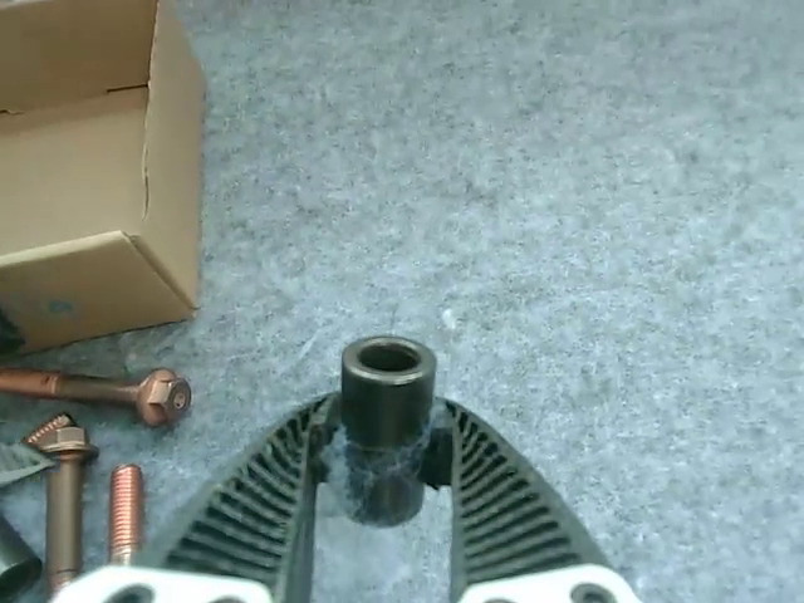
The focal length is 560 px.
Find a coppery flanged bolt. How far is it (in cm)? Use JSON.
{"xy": [160, 398], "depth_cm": 19.1}
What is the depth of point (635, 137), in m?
0.253
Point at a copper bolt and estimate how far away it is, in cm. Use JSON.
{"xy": [127, 493], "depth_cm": 18.5}
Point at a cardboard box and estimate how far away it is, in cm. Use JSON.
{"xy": [102, 78], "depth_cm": 28.5}
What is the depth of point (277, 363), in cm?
21.0
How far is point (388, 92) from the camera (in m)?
0.281
